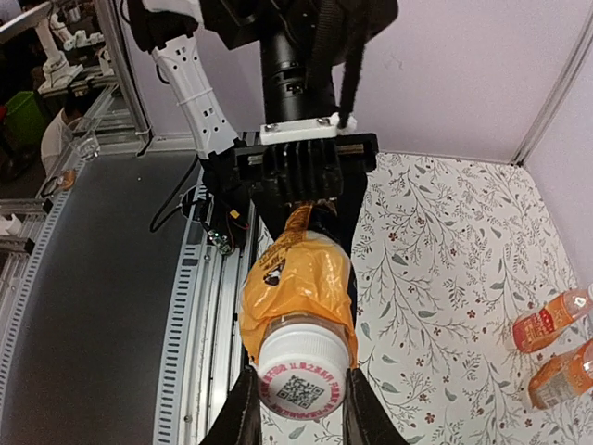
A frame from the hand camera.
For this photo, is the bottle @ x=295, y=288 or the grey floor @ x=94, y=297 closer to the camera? The bottle
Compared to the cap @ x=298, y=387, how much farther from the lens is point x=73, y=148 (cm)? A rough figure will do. 61 cm
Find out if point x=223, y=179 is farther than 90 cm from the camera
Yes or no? No
